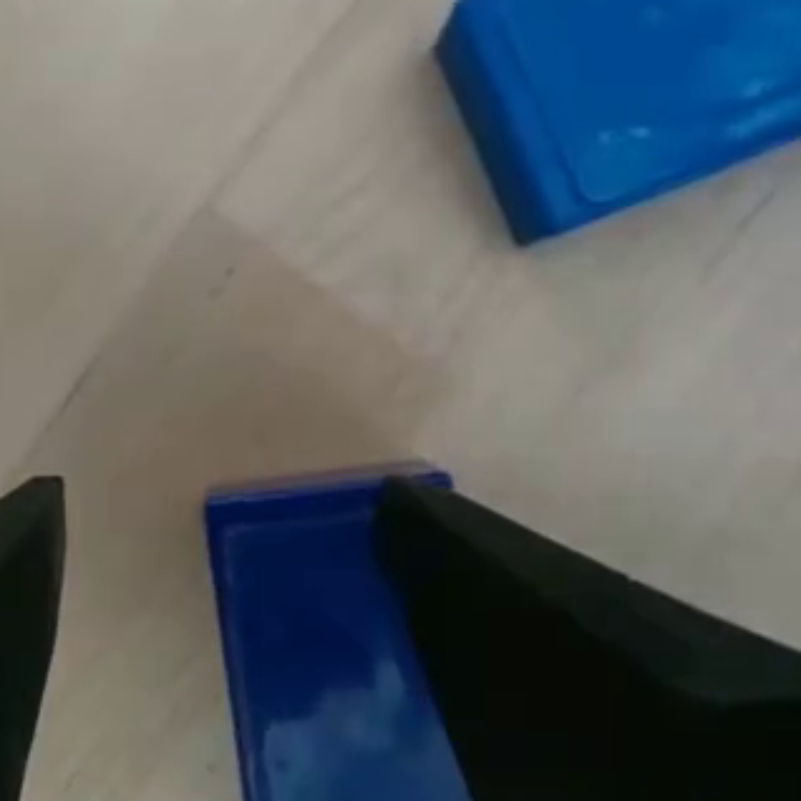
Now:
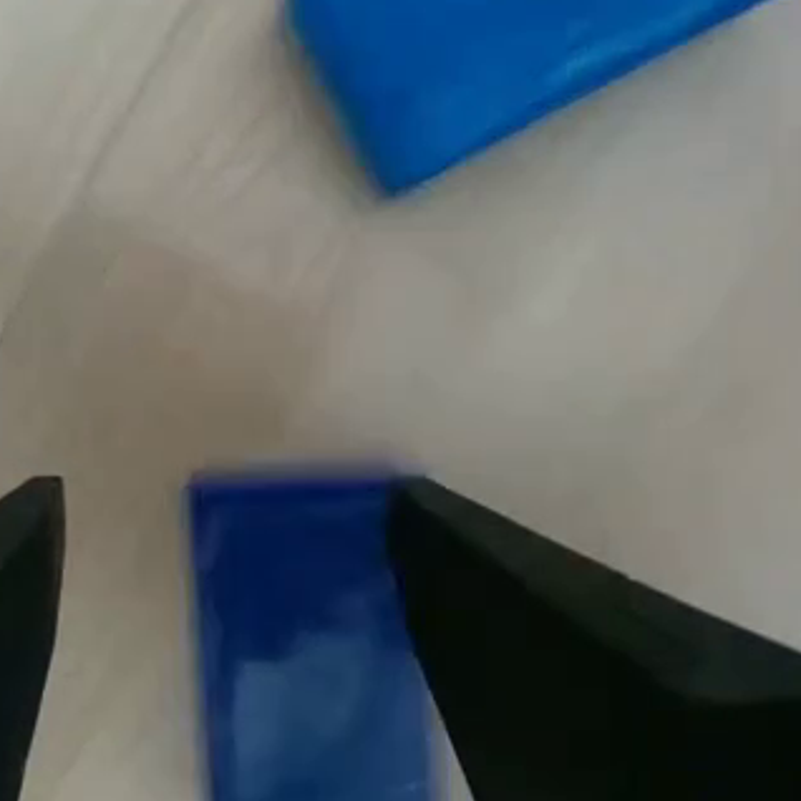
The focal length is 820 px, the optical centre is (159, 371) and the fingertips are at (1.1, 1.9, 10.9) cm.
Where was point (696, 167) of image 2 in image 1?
out of view
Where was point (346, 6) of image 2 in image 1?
[510, 40]
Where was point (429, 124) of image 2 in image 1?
[581, 172]
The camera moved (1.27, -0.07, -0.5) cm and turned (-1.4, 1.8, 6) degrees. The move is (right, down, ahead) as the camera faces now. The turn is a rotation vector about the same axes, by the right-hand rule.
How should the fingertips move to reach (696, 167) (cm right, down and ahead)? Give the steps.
In image 1: out of view, so can't triangulate
Depth by eye ≈ 12.2 cm
Right of the camera = (x − centre x) × depth / focal length = (696 − 159) × 12.2 / 820 = 8.0 cm
Down from the camera = (y − centre y) × depth / focal length = (167 − 371) × 12.2 / 820 = -3.0 cm
Offset = (right, down, depth) − fingertips = (8.0, -3.0, 12.2) − (1.1, 1.9, 10.9) = (6.9, -4.9, 1.3) cm
If I closed now, would that point be between the fingertips? no
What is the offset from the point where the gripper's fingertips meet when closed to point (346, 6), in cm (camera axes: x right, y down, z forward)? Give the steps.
In image 1: (510, 40)
Lens distortion: small
Without the rotation = (510, 40) rotated by (1.4, -1.8, -6) degrees = (446, -13)
Disparity in x = 446 − 346 = 100 px
Pixels from centre = 446 − 159 = 287 px
Depth = (focal length × move right − pixels from centre × move ahead) / disparity = (820 × 1.27 − 287 × (-0.5)) / 100 = (1041.4 − (-143.5)) / 100 = 1184.9 / 100 = 11.8 cm
Right of the camera = (x − centre x) × depth / focal length = (346 − 159) × 11.8 / 820 = 2.7 cm
Down from the camera = (y − centre y) × depth / focal length = (6 − 371) × 11.8 / 820 = -5.3 cm
Offset = (right, down, depth) − fingertips = (2.7, -5.3, 11.8) − (1.1, 1.9, 10.9) = (1.6, -7.2, 0.9) cm
If I closed now, would that point be between the fingertips? no
